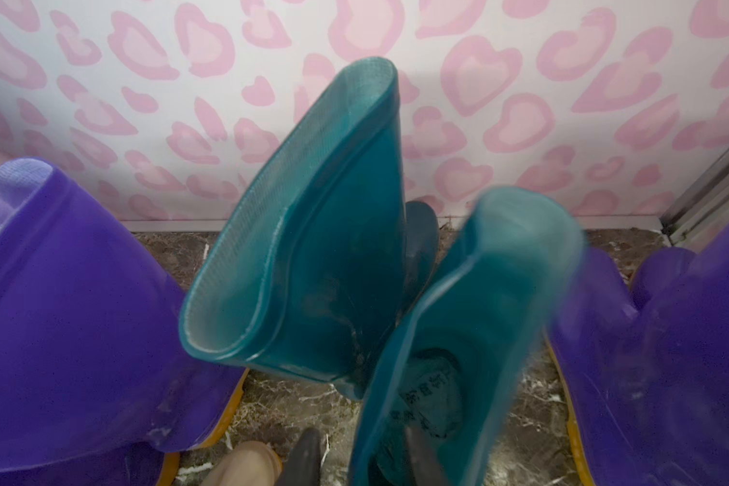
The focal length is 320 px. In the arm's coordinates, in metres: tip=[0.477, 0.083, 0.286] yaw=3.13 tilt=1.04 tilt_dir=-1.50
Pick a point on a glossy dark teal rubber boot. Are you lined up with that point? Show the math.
Glossy dark teal rubber boot: at (313, 276)
Where the gripper would land, going straight down: (361, 444)
Error right in the picture: about -0.030 m
Error up in the picture: about 0.076 m
Picture right, in the arm's axes = (cos(yaw), sin(yaw)) = (cos(3.13), sin(3.13)) = (-1.000, 0.012)
Picture up, in the arm's axes = (-sin(yaw), cos(yaw)) = (-0.012, -1.000)
Move = error right * picture right + error up * picture up = -0.030 * (-1.000, 0.012) + 0.076 * (-0.012, -1.000) = (0.029, -0.076) m
Goal = tip + move = (0.477, 0.083) + (0.029, -0.076) = (0.506, 0.007) m
Length of the move = sqrt(0.029^2 + (-0.076)^2) = 0.081 m
Lined up (within 0.02 m)? 0.081 >= 0.02, so no
